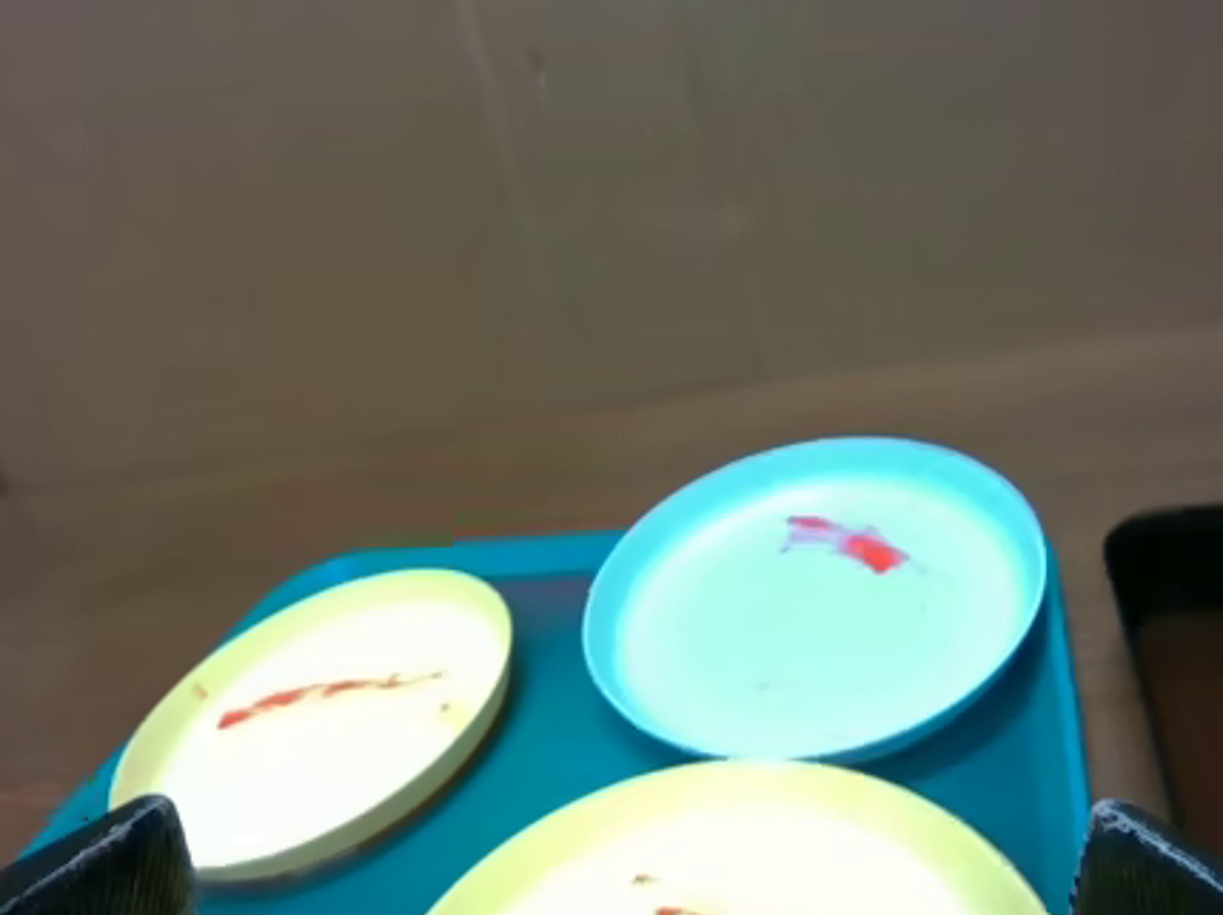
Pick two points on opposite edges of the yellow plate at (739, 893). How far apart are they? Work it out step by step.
True span ≈ 17.1 cm
Opposite edges: (449, 893), (1033, 893)
Span in pixels = 1033 - 449 = 584 px
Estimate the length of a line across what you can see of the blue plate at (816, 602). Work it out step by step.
True span ≈ 18.4 cm
Opposite edges: (588, 600), (1041, 600)
Span in pixels = 1041 - 588 = 453 px
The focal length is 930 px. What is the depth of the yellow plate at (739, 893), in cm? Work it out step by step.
Depth = focal length · true span / span in pixels = 930 · 17.1 / 584 = 27.2 cm
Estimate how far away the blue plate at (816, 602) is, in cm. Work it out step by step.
Depth = focal length · true span / span in pixels = 930 · 18.4 / 453 = 37.8 cm
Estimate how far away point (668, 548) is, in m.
0.441
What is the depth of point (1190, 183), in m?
0.503
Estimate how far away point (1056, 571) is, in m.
0.358
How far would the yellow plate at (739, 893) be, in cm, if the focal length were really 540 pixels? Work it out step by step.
Depth = focal length · true span / span in pixels = 540 · 17.1 / 584 = 15.8 cm
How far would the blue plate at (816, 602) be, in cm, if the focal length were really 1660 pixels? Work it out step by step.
Depth = focal length · true span / span in pixels = 1660 · 18.4 / 453 = 67.4 cm
